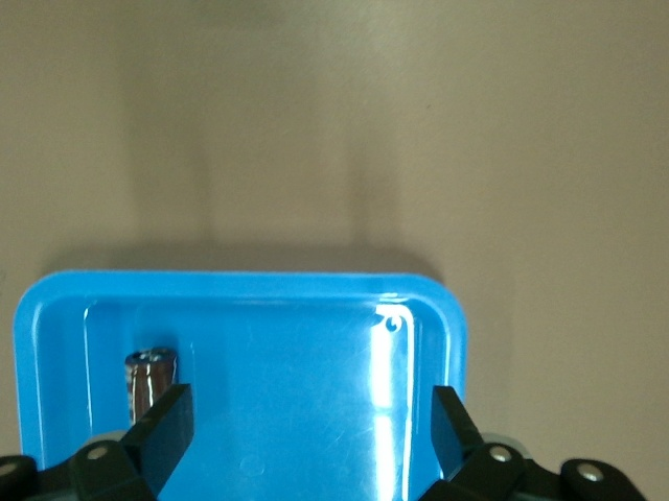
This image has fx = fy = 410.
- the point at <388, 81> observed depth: 10 inches
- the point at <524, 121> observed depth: 10 inches
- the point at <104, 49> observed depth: 10 inches
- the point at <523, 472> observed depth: 4 inches
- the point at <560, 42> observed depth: 10 inches
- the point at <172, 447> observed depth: 5 inches
